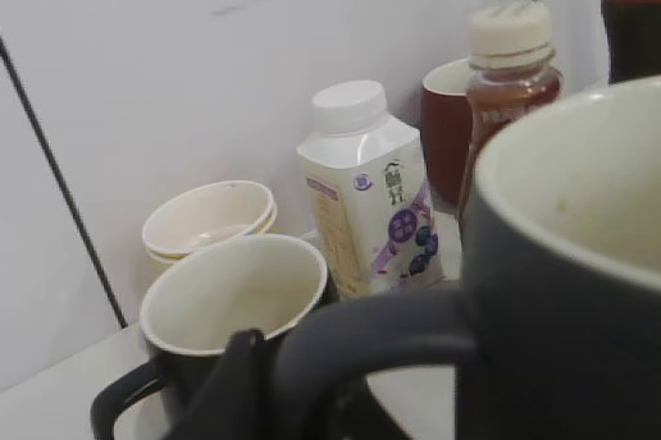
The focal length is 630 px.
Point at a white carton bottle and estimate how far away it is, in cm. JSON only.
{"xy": [364, 201], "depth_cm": 33.3}
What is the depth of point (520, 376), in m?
0.074
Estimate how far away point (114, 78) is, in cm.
36.3
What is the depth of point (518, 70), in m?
0.252
